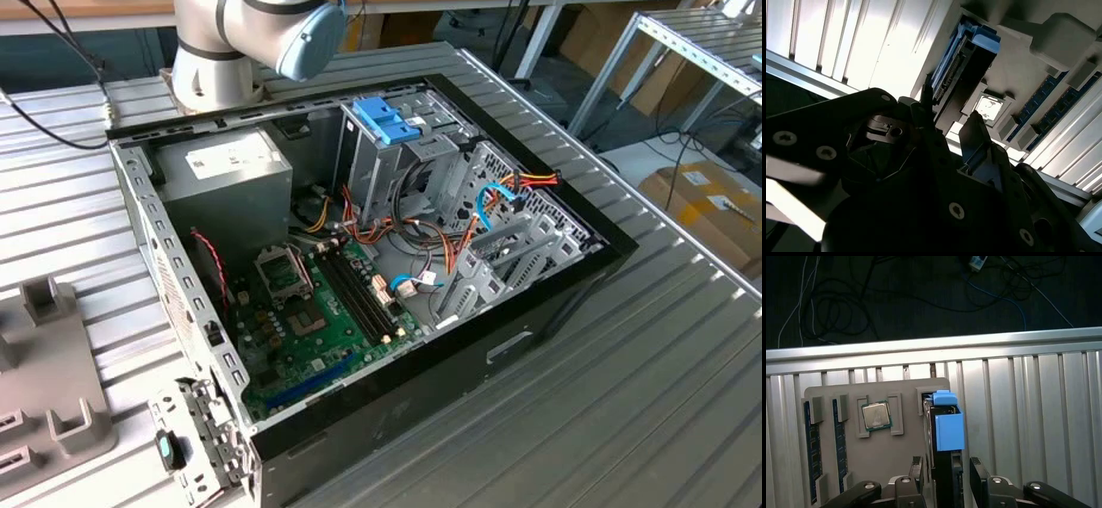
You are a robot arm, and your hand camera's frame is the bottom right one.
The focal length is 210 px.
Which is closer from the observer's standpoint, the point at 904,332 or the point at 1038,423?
the point at 1038,423

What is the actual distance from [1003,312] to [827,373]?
1.085 m

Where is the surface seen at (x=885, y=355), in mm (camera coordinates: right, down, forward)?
(-72, -43, 306)

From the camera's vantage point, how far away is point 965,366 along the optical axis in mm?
313

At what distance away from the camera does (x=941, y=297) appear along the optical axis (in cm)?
113.2

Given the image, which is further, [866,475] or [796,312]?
[796,312]

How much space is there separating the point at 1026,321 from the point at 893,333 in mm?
740

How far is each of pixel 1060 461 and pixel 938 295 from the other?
1.030 metres

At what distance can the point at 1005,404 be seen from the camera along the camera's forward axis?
31.6cm

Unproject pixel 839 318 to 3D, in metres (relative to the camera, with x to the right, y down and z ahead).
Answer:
(-0.512, -0.359, 1.112)

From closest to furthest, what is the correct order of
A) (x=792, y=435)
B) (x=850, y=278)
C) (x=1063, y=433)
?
(x=792, y=435) < (x=1063, y=433) < (x=850, y=278)

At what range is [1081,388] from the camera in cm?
32.2

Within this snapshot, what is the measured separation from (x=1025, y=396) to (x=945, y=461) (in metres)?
0.213

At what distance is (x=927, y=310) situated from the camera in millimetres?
1129

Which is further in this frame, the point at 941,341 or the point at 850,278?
the point at 850,278

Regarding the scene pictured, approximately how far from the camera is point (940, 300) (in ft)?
3.714

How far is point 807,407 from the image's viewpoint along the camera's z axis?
27.0 cm

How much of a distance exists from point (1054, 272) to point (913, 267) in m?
0.799

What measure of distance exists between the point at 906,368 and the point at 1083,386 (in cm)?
27.8

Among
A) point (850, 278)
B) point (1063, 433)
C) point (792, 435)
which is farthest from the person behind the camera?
point (850, 278)

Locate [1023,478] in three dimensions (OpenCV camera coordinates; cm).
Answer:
(13.8, 14.5, 31.6)

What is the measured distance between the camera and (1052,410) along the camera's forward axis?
0.319 meters

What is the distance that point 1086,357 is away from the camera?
0.323m
